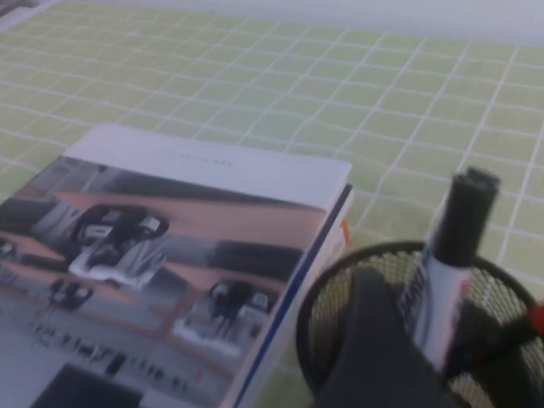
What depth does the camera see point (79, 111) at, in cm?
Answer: 56.5 centimeters
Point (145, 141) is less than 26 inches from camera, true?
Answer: Yes
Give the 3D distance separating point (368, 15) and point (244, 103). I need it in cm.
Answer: 22.6 centimeters
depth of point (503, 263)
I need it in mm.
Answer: 348 millimeters
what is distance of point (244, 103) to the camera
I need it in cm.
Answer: 54.2 centimeters
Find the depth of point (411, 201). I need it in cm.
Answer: 40.7 centimeters
